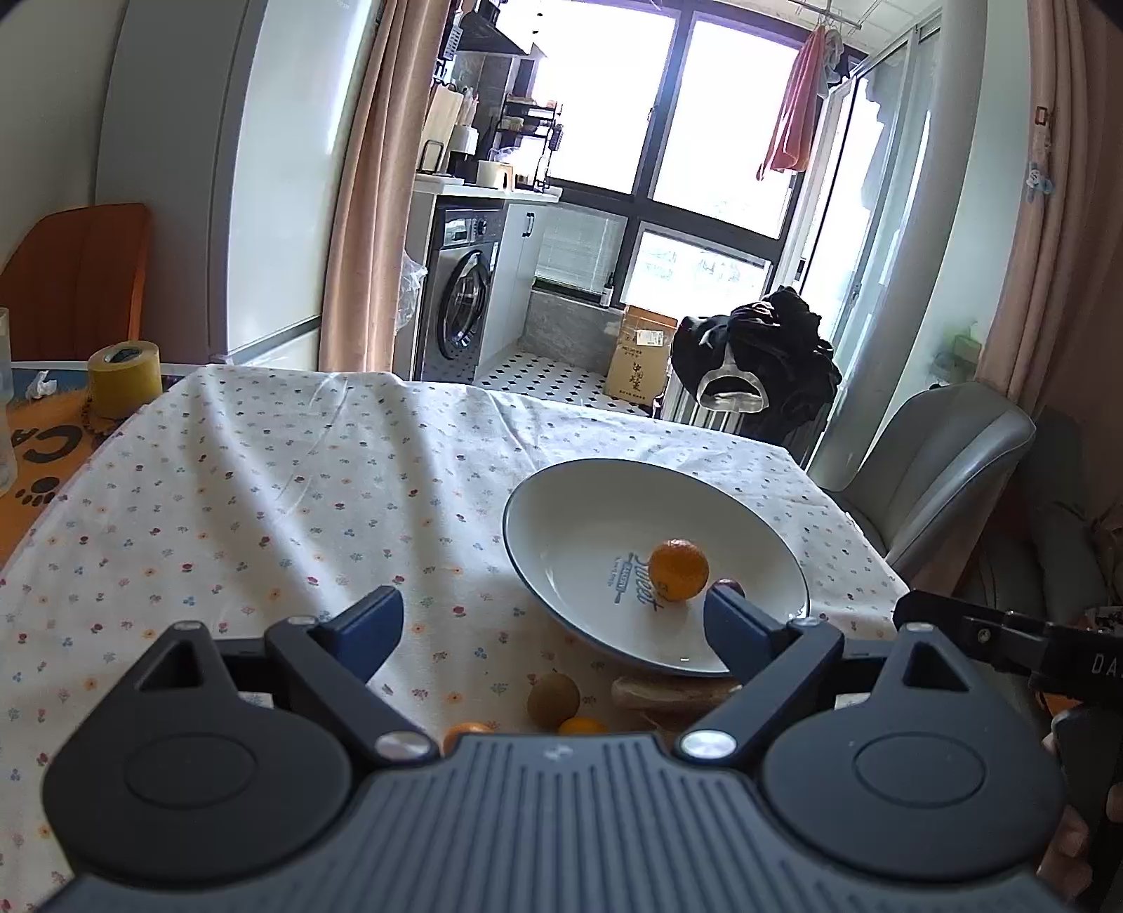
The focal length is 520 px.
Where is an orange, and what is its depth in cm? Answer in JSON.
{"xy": [678, 569], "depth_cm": 32.3}
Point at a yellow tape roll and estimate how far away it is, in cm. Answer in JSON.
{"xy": [125, 378], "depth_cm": 35.5}
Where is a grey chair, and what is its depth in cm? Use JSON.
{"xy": [934, 457], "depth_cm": 98.7}
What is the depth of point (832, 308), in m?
1.54
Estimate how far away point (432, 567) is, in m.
0.32
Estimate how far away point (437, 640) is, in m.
0.27
